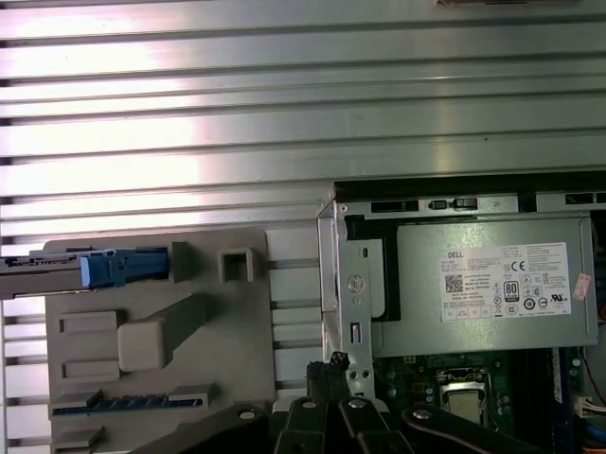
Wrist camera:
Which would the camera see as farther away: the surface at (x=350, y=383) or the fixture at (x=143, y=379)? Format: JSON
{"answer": "fixture at (x=143, y=379)"}

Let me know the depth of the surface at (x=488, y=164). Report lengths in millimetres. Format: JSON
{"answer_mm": 381}

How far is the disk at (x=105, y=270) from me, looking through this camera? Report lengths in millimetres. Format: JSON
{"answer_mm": 219}

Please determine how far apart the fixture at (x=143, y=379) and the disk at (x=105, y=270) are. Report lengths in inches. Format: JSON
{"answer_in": 7.4}

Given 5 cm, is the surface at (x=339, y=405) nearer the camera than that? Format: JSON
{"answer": false}

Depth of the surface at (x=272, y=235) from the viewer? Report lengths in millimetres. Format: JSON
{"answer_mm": 373}

